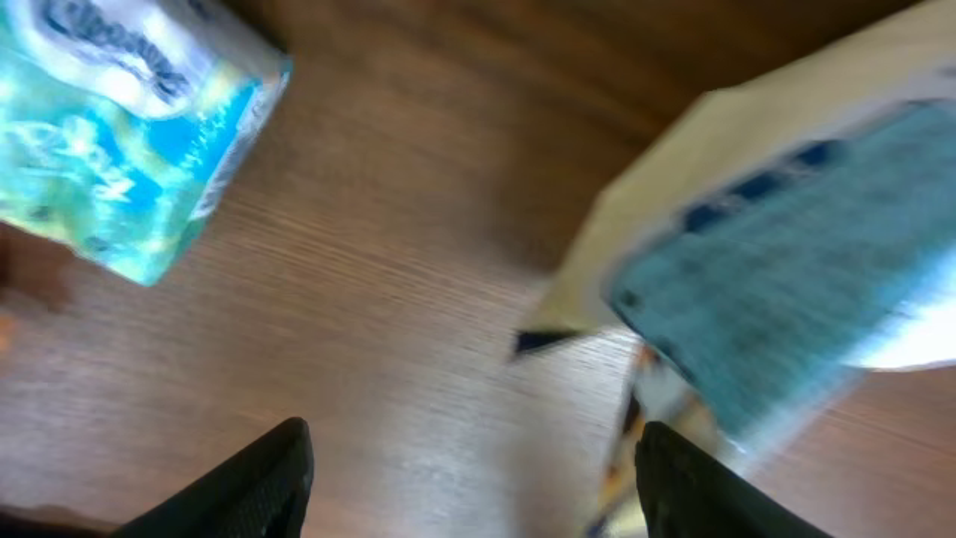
Prompt: Gripper-to-small teal tissue pack near 127,135 alignment offset, please. Tell me briefly.
Response: Adjust 8.0 centimeters left and 5.3 centimeters up.

Prompt: From the camera, how far is the small teal tissue pack near 127,135? Tell me briefly.
Response: Roughly 11.1 centimeters.

